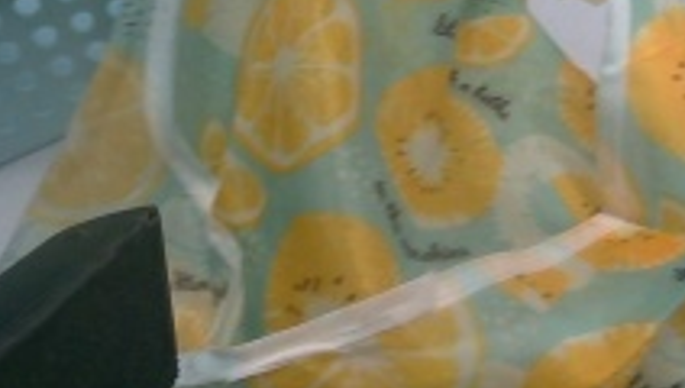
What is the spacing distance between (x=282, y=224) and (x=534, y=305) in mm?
60

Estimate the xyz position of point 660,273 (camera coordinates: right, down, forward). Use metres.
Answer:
(0.076, 0.019, 0.159)

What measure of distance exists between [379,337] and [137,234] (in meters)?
0.074

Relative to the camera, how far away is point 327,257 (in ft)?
0.522

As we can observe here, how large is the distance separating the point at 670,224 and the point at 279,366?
0.326 feet

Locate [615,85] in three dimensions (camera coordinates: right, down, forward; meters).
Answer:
(0.070, -0.028, 0.173)

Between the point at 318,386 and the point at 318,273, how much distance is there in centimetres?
2.5

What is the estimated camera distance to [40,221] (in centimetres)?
20.6

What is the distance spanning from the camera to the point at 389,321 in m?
0.148

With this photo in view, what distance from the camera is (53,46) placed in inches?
11.66

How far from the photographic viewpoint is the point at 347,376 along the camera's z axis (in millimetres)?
146

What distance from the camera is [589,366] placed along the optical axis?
0.476ft

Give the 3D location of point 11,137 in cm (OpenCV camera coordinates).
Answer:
(-13.7, -2.4, 31.7)

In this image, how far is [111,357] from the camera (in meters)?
0.078

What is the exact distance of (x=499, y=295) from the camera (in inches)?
6.06

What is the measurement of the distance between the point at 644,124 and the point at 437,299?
2.80 inches

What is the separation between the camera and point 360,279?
0.156 meters
